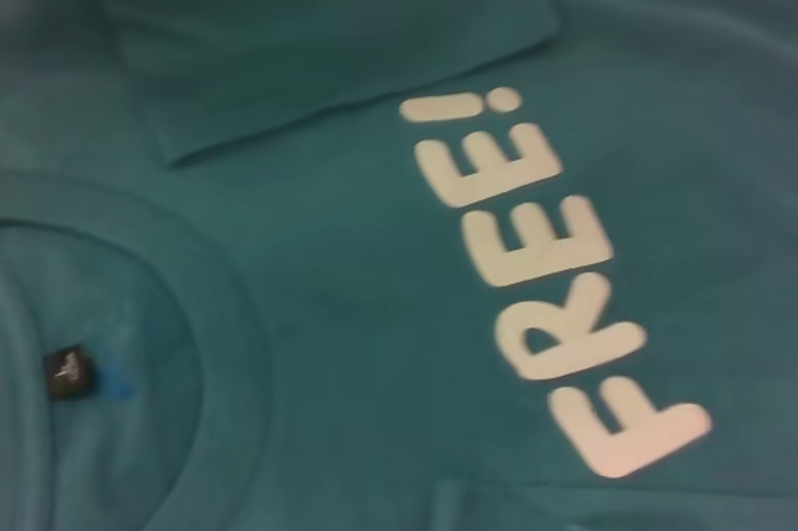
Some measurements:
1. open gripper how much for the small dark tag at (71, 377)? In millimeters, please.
Around 16mm across.
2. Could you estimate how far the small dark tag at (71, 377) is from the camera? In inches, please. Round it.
11in or so.
